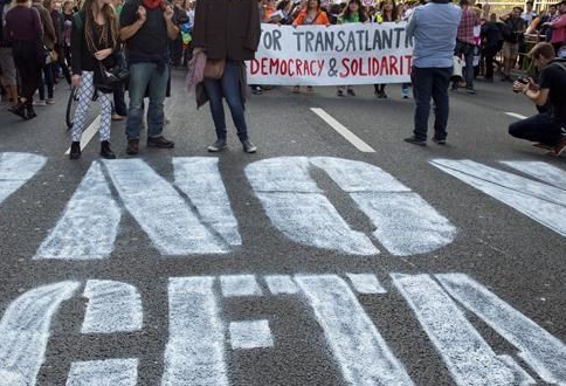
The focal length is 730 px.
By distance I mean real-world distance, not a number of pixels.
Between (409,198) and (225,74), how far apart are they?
2725 mm

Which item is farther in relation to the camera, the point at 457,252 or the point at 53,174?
the point at 53,174

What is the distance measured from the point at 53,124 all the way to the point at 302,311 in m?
7.12

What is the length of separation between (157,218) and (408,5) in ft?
62.1

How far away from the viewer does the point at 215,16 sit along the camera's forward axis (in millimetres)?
7709

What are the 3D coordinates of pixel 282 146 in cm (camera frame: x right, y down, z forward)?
(-1, -54, 849)

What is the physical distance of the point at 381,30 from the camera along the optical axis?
45.5ft

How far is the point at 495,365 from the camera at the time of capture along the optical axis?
337 centimetres

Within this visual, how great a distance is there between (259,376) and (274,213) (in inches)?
102

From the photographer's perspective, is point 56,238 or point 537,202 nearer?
point 56,238

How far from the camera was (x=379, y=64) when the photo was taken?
13.9 meters

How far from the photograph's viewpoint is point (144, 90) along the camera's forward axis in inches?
314

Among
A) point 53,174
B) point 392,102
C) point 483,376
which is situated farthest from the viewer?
point 392,102

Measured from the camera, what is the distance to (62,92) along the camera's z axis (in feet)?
45.8

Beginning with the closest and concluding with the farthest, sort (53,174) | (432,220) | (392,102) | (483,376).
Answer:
(483,376) < (432,220) < (53,174) < (392,102)

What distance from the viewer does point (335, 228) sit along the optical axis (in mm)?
5352

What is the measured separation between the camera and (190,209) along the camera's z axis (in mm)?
5729

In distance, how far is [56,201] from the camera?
5916 mm

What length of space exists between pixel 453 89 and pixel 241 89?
9.39 meters

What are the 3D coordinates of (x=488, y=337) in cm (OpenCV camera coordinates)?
(101, 71, 365)

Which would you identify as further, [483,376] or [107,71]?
[107,71]

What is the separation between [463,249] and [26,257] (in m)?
2.90

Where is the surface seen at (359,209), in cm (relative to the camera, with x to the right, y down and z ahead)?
(61, 14, 587)
